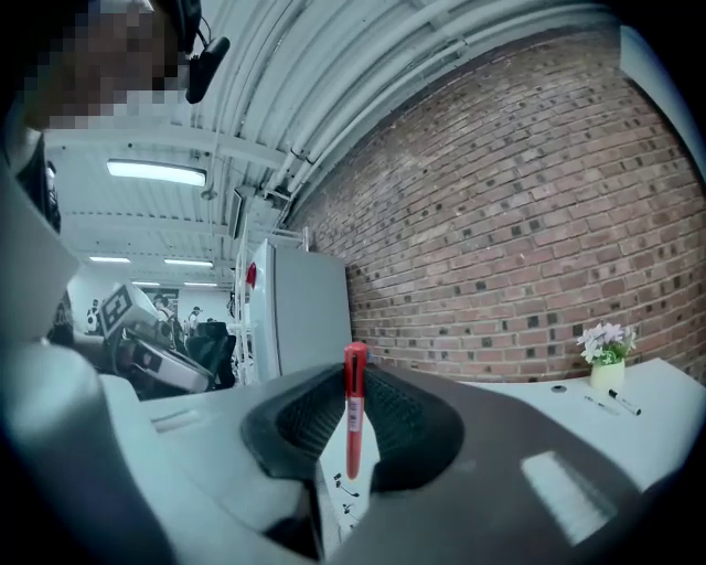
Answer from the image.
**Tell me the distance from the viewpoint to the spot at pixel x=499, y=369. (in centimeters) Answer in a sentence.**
It's 50cm away.

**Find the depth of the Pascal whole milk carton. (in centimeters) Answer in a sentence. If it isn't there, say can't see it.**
can't see it

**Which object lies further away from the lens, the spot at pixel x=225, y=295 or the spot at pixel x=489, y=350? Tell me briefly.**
Looks like the spot at pixel x=225, y=295.

